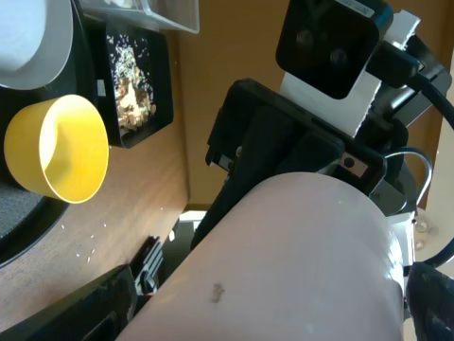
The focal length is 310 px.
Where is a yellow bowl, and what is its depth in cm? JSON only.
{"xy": [57, 141], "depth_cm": 37.0}
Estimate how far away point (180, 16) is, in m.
0.600
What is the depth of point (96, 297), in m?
0.076
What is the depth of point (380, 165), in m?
0.164
